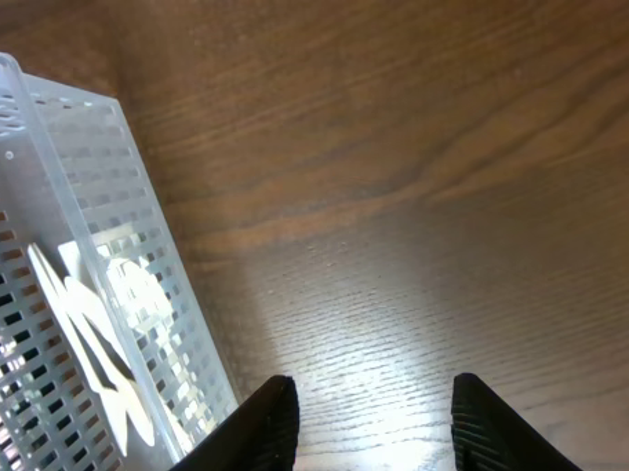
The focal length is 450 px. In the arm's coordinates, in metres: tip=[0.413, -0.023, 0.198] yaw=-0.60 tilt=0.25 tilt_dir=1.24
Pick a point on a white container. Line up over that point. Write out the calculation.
White container: at (22, 172)
Where the gripper would land: (390, 238)
Gap right in the picture ≈ -0.255 m
Gap up in the picture ≈ 0.043 m
Picture right, in the arm's axes = (cos(yaw), sin(yaw)) = (cos(-0.60), sin(-0.60)) = (0.825, -0.565)
Picture up, in the arm's axes = (-sin(yaw), cos(yaw)) = (0.565, 0.825)
Move = gap right × picture right + gap up × picture up = -0.255 × (0.825, -0.565) + 0.043 × (0.565, 0.825) = (-0.186, 0.180) m
New position = tip + move = (0.413, -0.023) + (-0.186, 0.180) = (0.227, 0.157) m
Distance to move = √((-0.186)² + 0.180²) = 0.259 m
Already lined up (within 0.02 m)? 0.259 ≥ 0.02, so no
